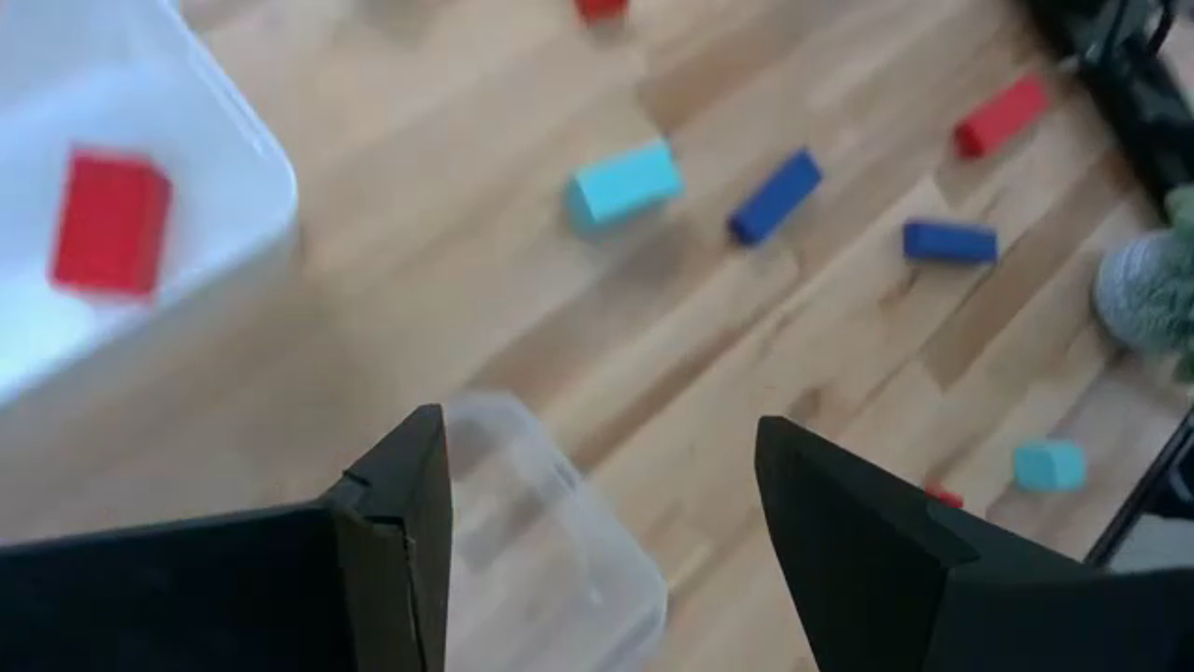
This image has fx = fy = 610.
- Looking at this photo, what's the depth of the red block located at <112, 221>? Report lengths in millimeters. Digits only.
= 257
